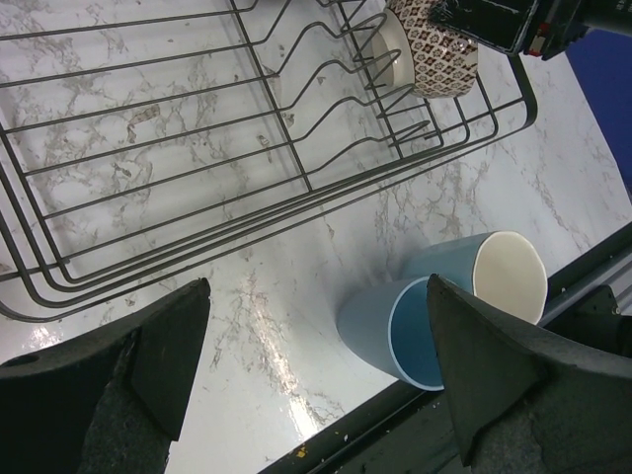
> The gripper tips — how far from the dish rack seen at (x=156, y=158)?
21.9 cm
